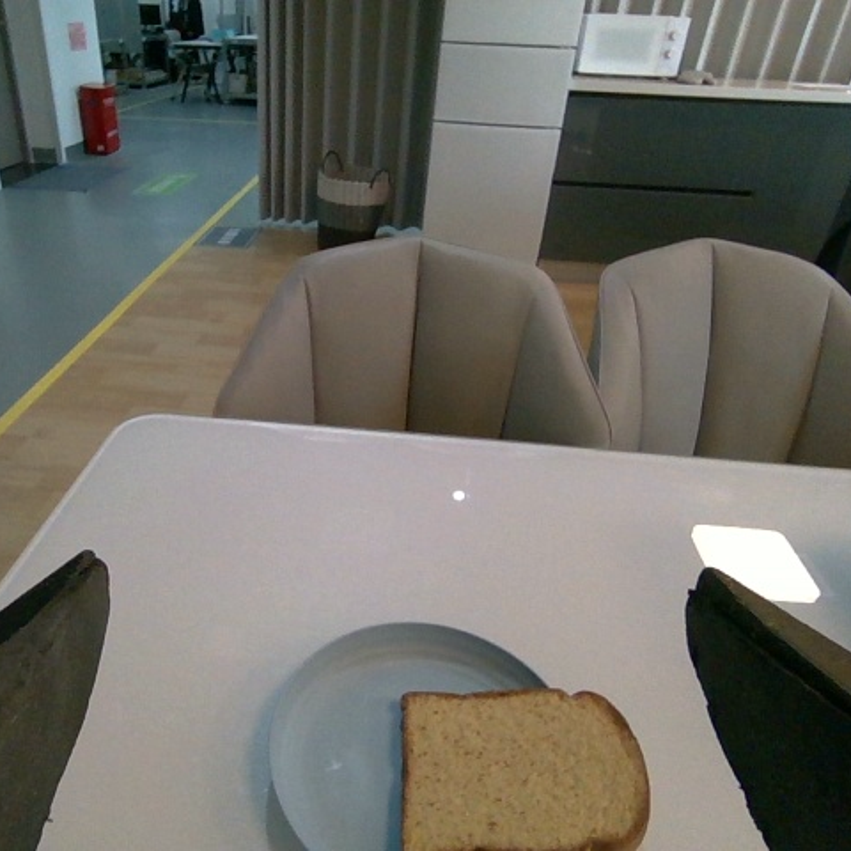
Distance from the jaw tips to the bread at <534, 770> along the approach axis, in centimetres? Reply in plain English.
Counting only the direction the gripper points, the bread at <534, 770> is ahead of the jaw tips by 18.1 centimeters.
You're looking through the wrist camera. How would you move to aim straight at the bread at <534, 770>, in centimetres? Reply in plain English.
The planar move that aligns the end effector with the bread at <534, 770> is 11.1 centimeters to the right and 30.7 centimeters down.
